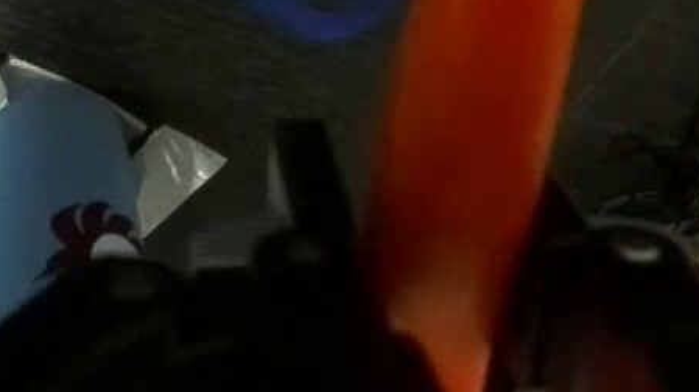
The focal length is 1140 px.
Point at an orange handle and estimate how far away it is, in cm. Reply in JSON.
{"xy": [488, 16], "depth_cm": 11.9}
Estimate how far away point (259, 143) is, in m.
0.396
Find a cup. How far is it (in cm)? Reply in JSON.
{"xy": [2, 201], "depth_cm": 32.0}
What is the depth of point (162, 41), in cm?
36.2
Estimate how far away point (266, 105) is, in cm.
38.1
